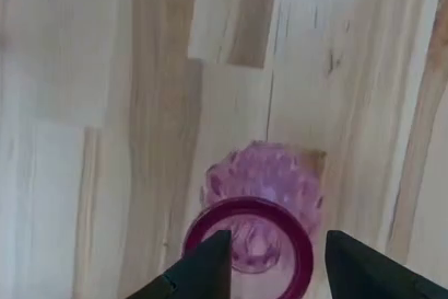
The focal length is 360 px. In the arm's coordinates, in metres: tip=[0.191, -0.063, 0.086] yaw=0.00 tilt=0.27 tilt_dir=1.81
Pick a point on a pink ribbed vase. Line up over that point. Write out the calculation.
Pink ribbed vase: pixel (260, 176)
Going straight down, the gripper lands at: (280, 203)
Gap right in the image: about -0.011 m
Gap up in the image: about 0.016 m
Image right, in the arm's axes = (cos(yaw), sin(yaw)) = (cos(0.00), sin(0.00)) = (1.000, 0.000)
Image up, in the arm's axes = (-sin(yaw), cos(yaw)) = (0.000, 1.000)
Move = gap right * image right + gap up * image up = -0.011 * (1.000, 0.000) + 0.016 * (0.000, 1.000) = (-0.011, 0.016) m
Target = tip + move = (0.191, -0.063) + (-0.011, 0.016) = (0.180, -0.047) m
Length of the move = sqrt((-0.011)^2 + 0.016^2) = 0.019 m
Lined up already (within 0.02 m)? 0.019 < 0.02, so yes
